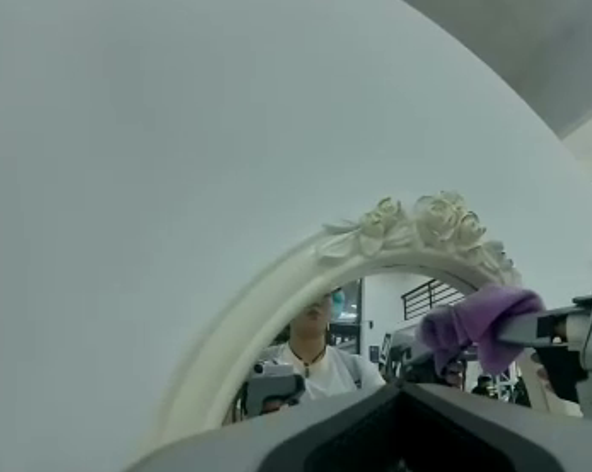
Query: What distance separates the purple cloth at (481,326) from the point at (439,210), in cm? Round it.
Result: 14 cm
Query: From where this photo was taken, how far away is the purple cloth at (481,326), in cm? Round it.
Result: 21 cm
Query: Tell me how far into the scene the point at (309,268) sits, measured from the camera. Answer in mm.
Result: 228 mm
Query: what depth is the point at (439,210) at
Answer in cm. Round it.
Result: 26 cm
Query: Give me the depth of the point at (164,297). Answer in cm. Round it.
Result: 21 cm
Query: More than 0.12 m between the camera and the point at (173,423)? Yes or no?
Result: yes
